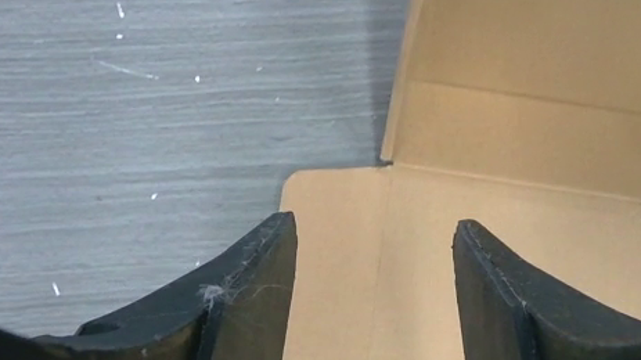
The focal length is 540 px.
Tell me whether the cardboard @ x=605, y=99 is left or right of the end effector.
Right.

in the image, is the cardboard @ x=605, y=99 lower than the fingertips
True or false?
False.

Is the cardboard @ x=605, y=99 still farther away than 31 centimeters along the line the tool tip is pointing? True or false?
False.

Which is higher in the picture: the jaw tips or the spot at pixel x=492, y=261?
The jaw tips.

